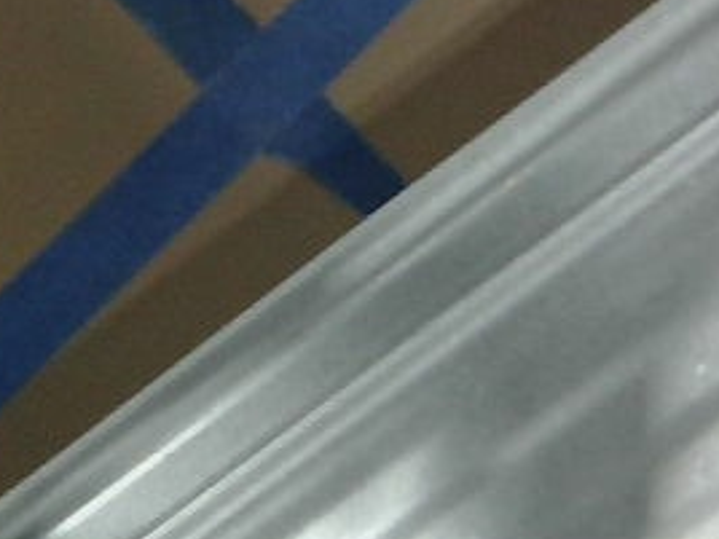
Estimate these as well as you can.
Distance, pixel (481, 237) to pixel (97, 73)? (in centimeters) It comes to 4.9 centimeters.
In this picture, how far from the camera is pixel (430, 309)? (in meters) Around 0.149 meters.
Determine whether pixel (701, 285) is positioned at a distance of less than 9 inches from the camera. Yes
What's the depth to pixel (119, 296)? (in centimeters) Roughly 14.5 centimeters from the viewpoint.
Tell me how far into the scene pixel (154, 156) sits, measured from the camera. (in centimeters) Pixel (154, 156) sits about 14.4 centimeters away.
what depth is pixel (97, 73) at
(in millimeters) Pixel (97, 73) sits about 142 millimeters away.
